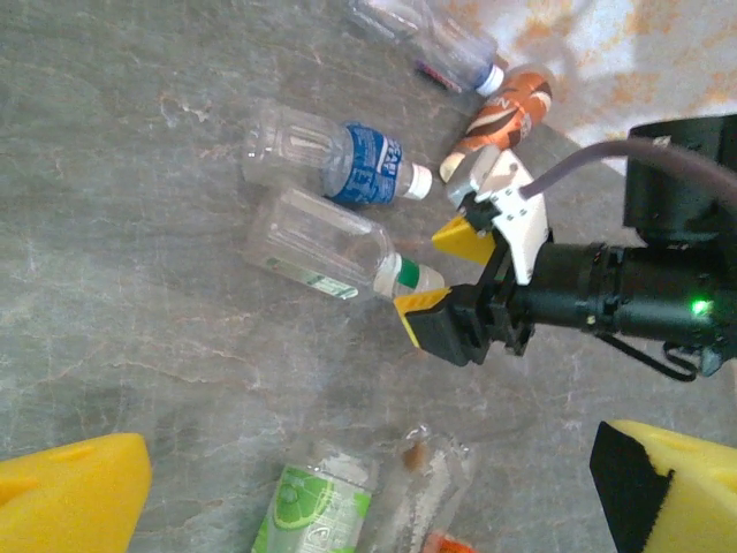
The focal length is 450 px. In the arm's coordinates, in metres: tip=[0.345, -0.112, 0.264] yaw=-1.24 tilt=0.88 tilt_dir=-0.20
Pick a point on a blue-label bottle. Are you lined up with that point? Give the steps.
Blue-label bottle: at (346, 161)
Spot straight below the gripper: (177, 420)
Gap right in the picture ≈ 0.096 m
Gap up in the picture ≈ 0.189 m
Picture right, in the arm's axes = (cos(yaw), sin(yaw)) = (cos(-1.24), sin(-1.24)) = (0.325, -0.946)
Picture up, in the arm's axes = (-sin(yaw), cos(yaw)) = (0.946, 0.325)
Move = gap right × picture right + gap up × picture up = 0.096 × (0.325, -0.946) + 0.189 × (0.946, 0.325) = (0.210, -0.029) m
New position = tip + move = (0.345, -0.112) + (0.210, -0.029) = (0.555, -0.141) m
Distance to move = √(0.210² + (-0.029)²) = 0.212 m
Lined up (within 0.02 m)? 0.212 ≥ 0.02, so no
